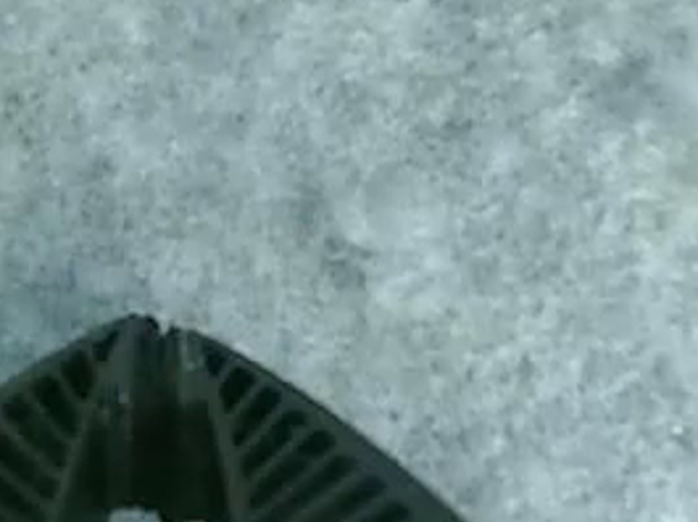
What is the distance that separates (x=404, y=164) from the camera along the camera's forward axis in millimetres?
140

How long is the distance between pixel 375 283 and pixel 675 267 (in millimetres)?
34

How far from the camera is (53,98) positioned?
5.41 inches

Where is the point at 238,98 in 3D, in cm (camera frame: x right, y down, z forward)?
(-1.3, -1.9, 13.9)

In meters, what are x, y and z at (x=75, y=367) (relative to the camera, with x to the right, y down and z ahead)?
(-0.027, 0.011, 0.117)

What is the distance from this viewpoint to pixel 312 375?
5.43 inches

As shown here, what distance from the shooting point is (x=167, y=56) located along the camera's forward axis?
0.454 feet

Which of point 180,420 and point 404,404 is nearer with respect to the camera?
point 180,420

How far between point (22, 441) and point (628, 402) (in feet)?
0.23

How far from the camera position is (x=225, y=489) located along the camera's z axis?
10.3 cm

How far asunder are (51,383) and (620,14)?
7.8 centimetres

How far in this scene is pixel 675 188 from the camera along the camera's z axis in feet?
0.46

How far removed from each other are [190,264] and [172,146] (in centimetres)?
1.4

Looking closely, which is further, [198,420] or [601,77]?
[601,77]

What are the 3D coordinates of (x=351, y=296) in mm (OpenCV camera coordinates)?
(0, 4, 139)

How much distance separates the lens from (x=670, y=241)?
14.1cm

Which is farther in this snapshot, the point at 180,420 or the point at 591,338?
the point at 591,338

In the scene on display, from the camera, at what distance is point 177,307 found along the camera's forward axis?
0.14 meters

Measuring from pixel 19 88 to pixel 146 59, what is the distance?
0.051ft

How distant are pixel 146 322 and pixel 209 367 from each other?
0.051ft

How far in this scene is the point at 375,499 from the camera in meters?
0.10
